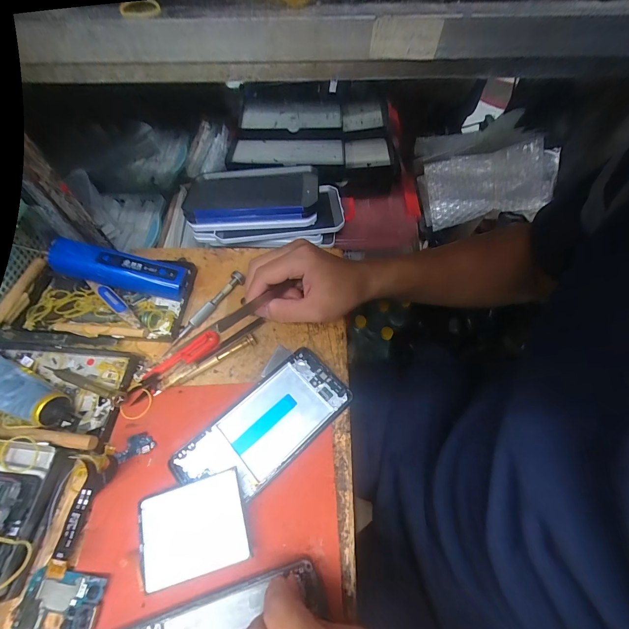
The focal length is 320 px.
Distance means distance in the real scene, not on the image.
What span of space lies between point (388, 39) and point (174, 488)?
37.1cm

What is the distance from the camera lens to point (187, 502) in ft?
0.839

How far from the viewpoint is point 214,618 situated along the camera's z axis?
228 mm

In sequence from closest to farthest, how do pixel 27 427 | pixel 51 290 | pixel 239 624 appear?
pixel 239 624, pixel 27 427, pixel 51 290

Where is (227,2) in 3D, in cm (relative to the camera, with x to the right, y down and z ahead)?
(-7.1, -25.5, 26.0)

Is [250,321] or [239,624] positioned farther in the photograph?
[250,321]

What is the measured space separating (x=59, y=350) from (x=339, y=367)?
289 millimetres

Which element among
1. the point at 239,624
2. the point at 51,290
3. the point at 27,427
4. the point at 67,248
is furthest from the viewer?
the point at 51,290

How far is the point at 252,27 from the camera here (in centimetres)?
21.8

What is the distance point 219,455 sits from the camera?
0.280 meters

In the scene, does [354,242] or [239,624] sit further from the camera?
[354,242]

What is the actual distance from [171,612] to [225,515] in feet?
0.220

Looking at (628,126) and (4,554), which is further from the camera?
(628,126)

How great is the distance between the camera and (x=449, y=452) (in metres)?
0.357

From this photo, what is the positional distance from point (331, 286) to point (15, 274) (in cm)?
36.3

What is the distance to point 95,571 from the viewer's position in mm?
242

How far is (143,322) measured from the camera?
34.5 cm

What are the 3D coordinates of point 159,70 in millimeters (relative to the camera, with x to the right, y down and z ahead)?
(-120, -189, 246)

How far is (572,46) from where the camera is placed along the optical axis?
21.8cm

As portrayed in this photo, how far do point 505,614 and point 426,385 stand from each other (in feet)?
0.775

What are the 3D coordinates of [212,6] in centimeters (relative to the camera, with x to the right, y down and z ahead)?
(-9.0, -27.1, 28.0)

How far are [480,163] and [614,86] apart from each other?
0.173 metres

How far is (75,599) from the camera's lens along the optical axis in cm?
23.0
